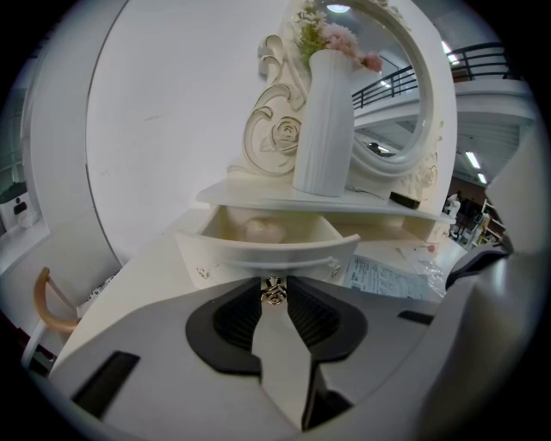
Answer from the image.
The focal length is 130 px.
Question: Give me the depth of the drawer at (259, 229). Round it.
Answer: 16 centimetres.

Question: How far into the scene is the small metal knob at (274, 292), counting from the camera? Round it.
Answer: Roughly 10 centimetres from the viewpoint.

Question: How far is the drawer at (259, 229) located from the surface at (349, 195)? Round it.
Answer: Roughly 19 centimetres.

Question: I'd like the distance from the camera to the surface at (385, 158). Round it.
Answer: About 25 centimetres.

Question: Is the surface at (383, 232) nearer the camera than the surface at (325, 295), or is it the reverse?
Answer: The closer one is the surface at (325, 295).

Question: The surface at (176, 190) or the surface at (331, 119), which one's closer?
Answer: Pretty sure it's the surface at (331, 119).

